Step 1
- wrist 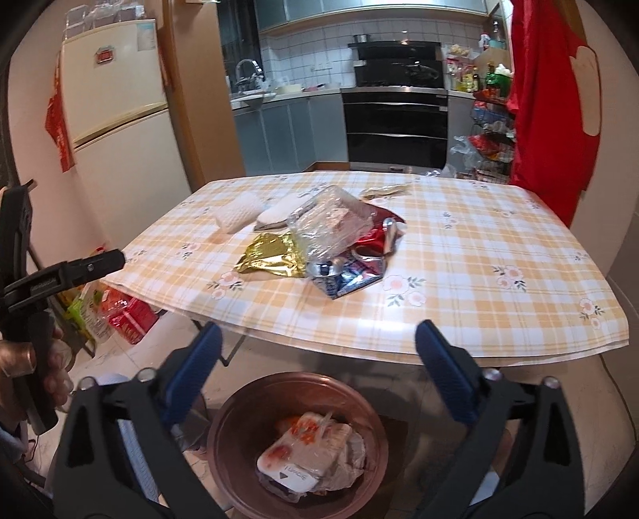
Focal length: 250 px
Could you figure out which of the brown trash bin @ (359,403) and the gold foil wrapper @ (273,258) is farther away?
The gold foil wrapper.

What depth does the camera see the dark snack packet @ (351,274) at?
35.5 centimetres.

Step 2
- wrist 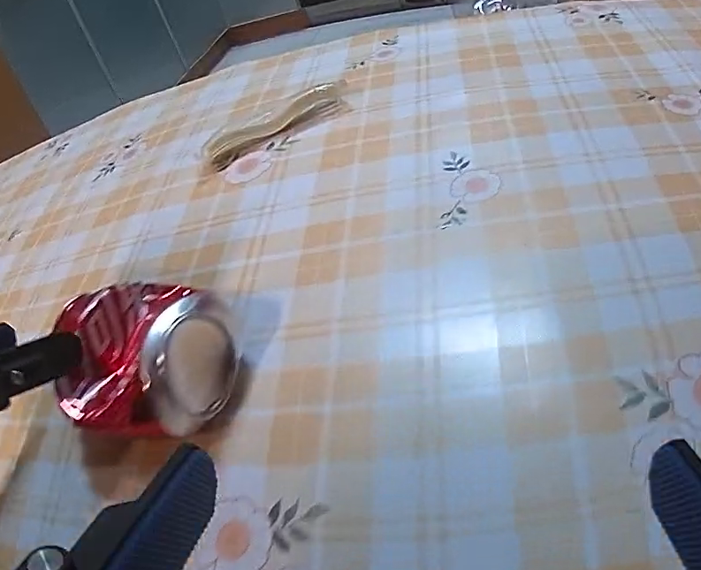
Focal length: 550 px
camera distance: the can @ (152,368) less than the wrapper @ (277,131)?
Yes.

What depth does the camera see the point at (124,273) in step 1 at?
45.2 centimetres.

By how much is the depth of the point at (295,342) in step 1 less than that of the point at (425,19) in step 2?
141.3 centimetres.

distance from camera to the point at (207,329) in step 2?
24.3 centimetres.

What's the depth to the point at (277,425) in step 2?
24.4 centimetres.

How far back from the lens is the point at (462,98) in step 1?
136.5 centimetres.

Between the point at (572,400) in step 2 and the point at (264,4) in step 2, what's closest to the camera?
The point at (572,400) in step 2.

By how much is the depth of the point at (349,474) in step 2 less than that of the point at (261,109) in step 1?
118.3 centimetres.

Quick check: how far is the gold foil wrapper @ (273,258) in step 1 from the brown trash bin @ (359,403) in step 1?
26.2 centimetres.

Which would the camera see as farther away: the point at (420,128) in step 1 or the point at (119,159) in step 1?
The point at (420,128) in step 1.

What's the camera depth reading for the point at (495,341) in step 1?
23.2 centimetres.

